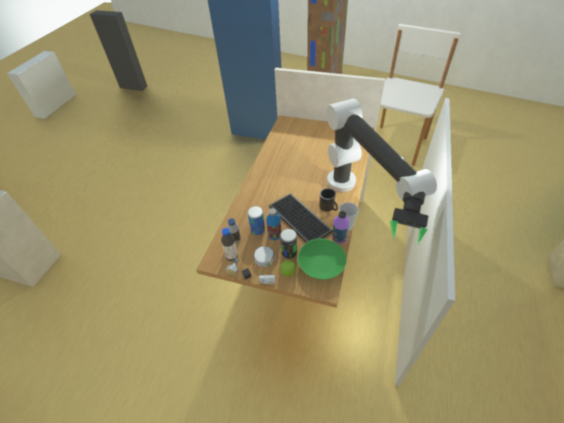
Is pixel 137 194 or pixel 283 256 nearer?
pixel 283 256

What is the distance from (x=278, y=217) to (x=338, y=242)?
0.281 m

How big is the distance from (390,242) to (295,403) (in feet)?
3.713

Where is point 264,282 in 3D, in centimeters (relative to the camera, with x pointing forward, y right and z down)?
(137.1, -7.0, 27.5)

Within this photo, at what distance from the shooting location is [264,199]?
1.702 meters

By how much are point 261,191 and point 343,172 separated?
1.344ft

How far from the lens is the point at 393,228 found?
1362mm

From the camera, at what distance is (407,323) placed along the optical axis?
168.5cm

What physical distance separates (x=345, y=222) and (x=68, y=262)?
1863 mm

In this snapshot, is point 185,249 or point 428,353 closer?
point 428,353

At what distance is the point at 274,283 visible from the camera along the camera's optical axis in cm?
137.1

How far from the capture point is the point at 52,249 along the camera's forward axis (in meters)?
2.246

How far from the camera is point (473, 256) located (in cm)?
217.2

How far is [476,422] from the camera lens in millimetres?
1584

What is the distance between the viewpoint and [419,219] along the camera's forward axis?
135.3cm

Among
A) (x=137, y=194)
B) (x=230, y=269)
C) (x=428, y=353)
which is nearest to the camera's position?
(x=230, y=269)

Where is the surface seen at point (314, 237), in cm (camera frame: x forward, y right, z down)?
(151.2, 13.7, 11.3)

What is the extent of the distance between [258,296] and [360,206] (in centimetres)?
97.3

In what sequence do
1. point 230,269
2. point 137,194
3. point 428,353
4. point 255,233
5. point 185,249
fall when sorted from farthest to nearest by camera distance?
point 137,194 → point 185,249 → point 428,353 → point 255,233 → point 230,269

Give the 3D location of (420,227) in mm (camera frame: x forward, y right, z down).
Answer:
(1350, 529, 61)

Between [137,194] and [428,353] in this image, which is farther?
[137,194]

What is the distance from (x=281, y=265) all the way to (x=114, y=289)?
4.188 ft

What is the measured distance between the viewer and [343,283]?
2086 mm
